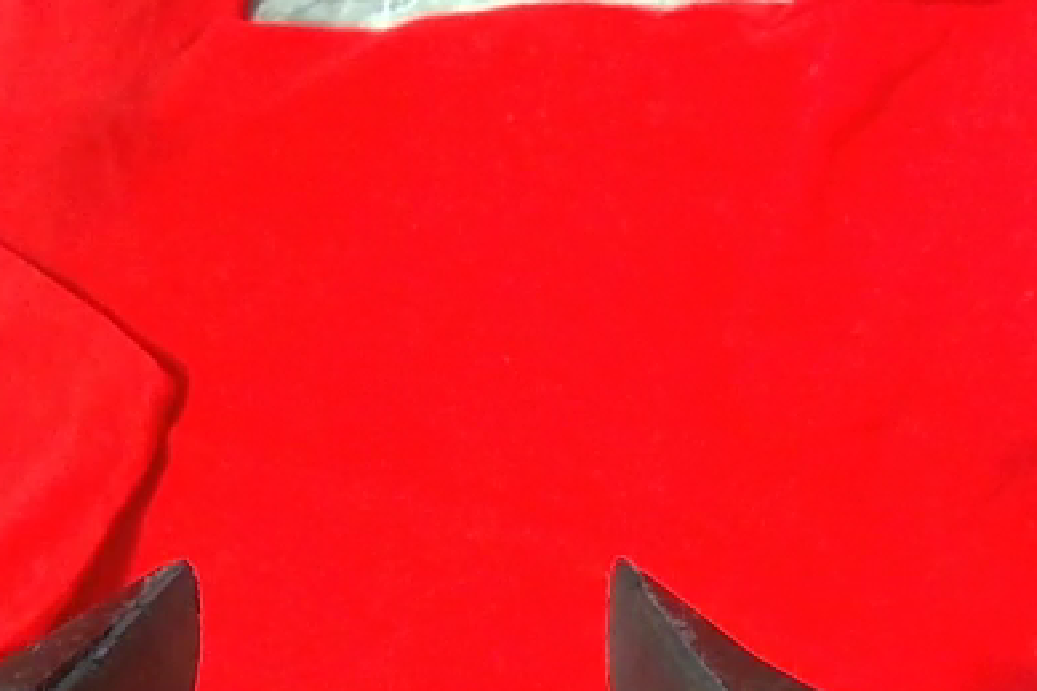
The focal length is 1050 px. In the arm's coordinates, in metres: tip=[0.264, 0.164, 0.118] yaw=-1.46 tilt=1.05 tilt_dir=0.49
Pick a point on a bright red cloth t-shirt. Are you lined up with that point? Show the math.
Bright red cloth t-shirt: at (843, 308)
Spot straight below the gripper: (671, 572)
Offset right in the picture ~ 0.038 m
Offset up in the picture ~ 0.056 m
Picture right, in the arm's axes = (cos(yaw), sin(yaw)) = (cos(-1.46), sin(-1.46)) = (0.111, -0.994)
Picture up, in the arm's axes = (-sin(yaw), cos(yaw)) = (0.994, 0.111)
Move = offset right * picture right + offset up * picture up = 0.038 * (0.111, -0.994) + 0.056 * (0.994, 0.111) = (0.060, -0.032) m
New position = tip + move = (0.264, 0.164) + (0.060, -0.032) = (0.324, 0.132) m
Length of the move = sqrt(0.060**2 + (-0.032)**2) = 0.068 m
Lined up (within 0.02 m)? 0.068 >= 0.02, so no
